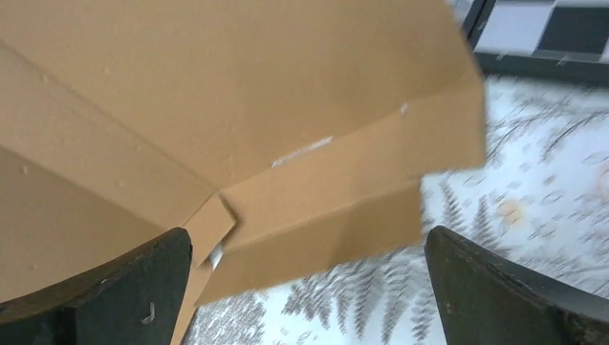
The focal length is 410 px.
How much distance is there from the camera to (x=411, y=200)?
278mm

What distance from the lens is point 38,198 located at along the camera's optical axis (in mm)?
293

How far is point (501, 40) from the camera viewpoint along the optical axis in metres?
0.263

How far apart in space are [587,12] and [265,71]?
7.75 inches

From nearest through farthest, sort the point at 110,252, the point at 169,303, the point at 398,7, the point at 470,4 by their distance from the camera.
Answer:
1. the point at 169,303
2. the point at 398,7
3. the point at 470,4
4. the point at 110,252

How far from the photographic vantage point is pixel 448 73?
0.884 feet

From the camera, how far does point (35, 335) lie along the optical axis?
0.066 metres

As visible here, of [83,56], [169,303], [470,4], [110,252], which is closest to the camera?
[169,303]

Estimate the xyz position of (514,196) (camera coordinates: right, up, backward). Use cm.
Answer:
(12.5, -1.4, -24.3)

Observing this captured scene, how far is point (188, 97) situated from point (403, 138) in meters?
0.157

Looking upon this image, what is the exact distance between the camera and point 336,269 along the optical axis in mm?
288

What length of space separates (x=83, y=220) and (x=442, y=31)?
0.288 metres

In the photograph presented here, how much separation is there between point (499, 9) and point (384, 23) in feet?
0.289

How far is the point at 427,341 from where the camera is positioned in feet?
0.782

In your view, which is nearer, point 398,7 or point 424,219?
point 398,7

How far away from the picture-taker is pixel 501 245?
0.237 meters

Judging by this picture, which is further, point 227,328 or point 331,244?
point 227,328

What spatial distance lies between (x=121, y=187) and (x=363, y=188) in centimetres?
19.5

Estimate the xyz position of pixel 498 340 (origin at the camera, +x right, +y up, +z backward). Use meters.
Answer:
(0.044, -0.038, -0.091)

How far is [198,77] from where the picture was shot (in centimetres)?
28.4

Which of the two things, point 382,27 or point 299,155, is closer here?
point 382,27

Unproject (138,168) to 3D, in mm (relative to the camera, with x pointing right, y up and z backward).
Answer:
(-135, 3, -337)

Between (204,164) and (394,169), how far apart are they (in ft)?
0.532
